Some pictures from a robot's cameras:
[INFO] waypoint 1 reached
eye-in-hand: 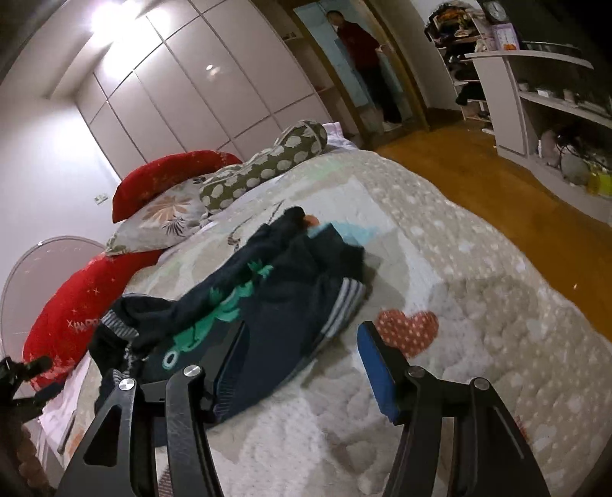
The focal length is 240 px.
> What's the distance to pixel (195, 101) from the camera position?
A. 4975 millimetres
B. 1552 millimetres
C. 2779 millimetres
B
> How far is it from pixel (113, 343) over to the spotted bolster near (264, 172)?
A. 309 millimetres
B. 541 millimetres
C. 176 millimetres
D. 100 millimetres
B
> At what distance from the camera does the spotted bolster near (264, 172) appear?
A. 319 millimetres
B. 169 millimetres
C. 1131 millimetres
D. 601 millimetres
D
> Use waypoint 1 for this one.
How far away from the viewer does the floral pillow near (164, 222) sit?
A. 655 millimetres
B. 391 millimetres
A
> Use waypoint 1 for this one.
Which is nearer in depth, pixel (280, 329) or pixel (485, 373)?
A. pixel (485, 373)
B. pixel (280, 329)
A
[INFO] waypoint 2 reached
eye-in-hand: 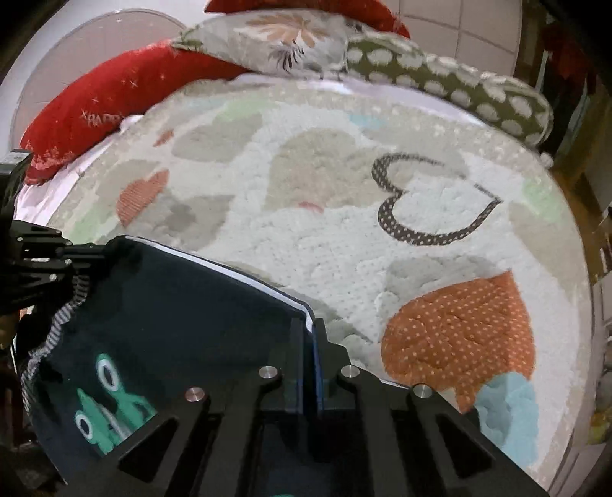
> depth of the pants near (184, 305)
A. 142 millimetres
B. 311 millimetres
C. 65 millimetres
A
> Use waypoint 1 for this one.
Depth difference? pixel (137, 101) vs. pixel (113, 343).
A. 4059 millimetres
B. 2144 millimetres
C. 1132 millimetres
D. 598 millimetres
C
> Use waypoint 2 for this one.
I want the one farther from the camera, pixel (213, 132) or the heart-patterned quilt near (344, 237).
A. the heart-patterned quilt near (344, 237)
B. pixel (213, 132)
B
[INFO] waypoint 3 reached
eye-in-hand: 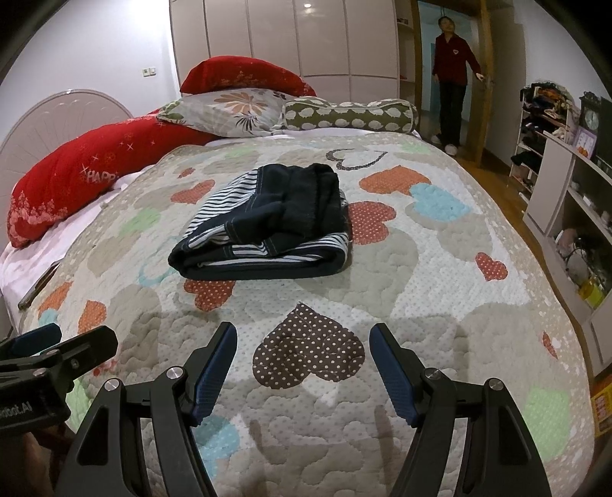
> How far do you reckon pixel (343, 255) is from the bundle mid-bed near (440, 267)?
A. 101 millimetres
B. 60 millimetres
A
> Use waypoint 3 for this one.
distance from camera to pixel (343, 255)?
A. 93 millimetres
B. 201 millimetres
B
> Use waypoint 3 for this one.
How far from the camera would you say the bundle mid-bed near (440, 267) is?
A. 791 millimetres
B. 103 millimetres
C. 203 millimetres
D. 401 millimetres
C
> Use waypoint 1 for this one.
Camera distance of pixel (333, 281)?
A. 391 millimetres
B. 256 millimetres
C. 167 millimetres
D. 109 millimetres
C
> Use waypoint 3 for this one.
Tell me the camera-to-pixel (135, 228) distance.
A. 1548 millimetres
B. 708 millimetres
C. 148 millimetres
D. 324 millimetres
D
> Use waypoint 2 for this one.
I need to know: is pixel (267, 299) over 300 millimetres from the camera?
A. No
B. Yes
A
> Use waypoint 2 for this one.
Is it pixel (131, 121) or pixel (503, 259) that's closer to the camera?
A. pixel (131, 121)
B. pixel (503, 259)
B
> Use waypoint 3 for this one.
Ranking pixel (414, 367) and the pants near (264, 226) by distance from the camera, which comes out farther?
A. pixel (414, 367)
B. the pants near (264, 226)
B
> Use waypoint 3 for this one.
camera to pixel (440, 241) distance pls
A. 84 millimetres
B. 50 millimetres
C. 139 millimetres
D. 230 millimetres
D
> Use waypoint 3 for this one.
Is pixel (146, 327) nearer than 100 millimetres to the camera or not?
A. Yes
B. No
B
